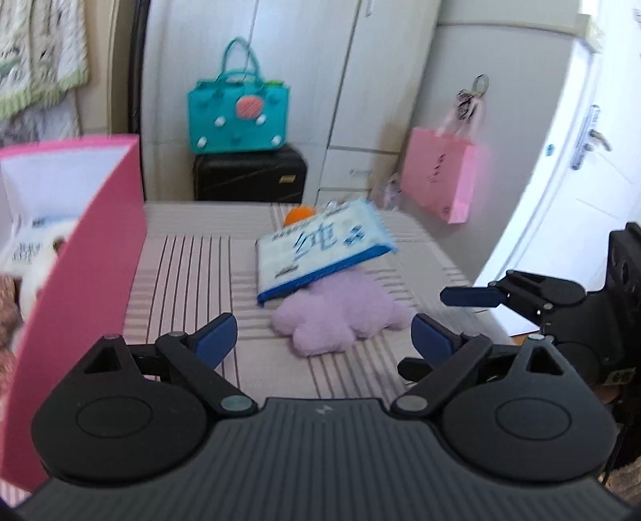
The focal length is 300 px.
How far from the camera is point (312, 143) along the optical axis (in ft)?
3.574

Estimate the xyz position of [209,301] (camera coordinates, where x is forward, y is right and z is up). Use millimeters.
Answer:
(241, -97, -47)

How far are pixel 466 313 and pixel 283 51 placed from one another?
0.945 meters

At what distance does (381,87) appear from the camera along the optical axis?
1021mm

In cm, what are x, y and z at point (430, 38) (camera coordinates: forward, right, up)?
(92.8, 43.0, 83.4)

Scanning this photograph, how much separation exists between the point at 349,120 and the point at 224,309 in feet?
3.316

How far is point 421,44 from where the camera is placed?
3.085 ft

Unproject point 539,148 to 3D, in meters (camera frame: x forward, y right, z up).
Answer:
(0.603, 0.568, 0.260)

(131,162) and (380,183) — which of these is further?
(380,183)

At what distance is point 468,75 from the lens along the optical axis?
823 mm

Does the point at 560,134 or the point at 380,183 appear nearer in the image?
the point at 560,134

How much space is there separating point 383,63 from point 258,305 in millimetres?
1064

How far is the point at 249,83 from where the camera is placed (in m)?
0.749

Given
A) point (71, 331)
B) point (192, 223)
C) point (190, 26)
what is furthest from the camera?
point (190, 26)

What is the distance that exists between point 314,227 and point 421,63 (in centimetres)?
108.8

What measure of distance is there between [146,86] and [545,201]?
128.2 centimetres

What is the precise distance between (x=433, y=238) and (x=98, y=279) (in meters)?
1.050

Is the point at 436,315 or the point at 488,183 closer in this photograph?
the point at 436,315

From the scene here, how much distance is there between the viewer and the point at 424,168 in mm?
979

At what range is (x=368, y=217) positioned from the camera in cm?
26.5

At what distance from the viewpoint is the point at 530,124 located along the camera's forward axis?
0.618 metres

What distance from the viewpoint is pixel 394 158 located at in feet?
4.078

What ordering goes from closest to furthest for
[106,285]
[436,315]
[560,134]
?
[106,285] < [436,315] < [560,134]
